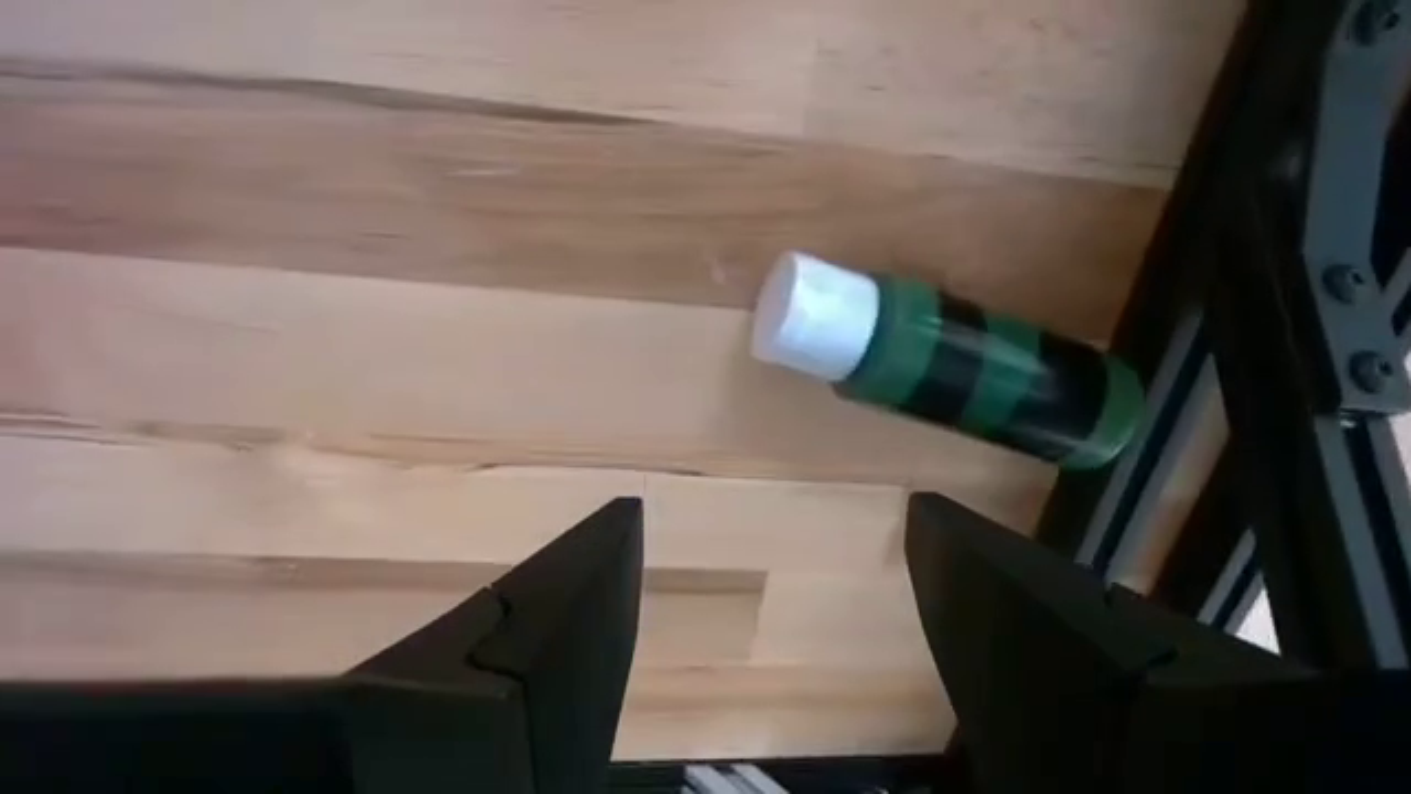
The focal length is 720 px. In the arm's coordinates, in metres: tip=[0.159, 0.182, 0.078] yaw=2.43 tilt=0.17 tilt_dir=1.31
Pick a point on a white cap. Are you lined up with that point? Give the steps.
White cap: at (816, 318)
Spot straight below the gripper: (733, 289)
Offset right in the picture ≈ 0.018 m
Offset up in the picture ≈ 0.002 m
Picture right, in the arm's axes = (cos(yaw), sin(yaw)) = (cos(2.43), sin(2.43)) = (-0.757, 0.653)
Picture up, in the arm's axes = (-sin(yaw), cos(yaw)) = (-0.653, -0.757)
Move = offset right * picture right + offset up * picture up = 0.018 * (-0.757, 0.653) + 0.002 * (-0.653, -0.757) = (-0.015, 0.010) m
Target = tip + move = (0.159, 0.182) + (-0.015, 0.010) = (0.144, 0.192) m
Length of the move = sqrt((-0.015)^2 + 0.010^2) = 0.018 m
Lined up (within 0.02 m)? 0.018 < 0.02, so yes
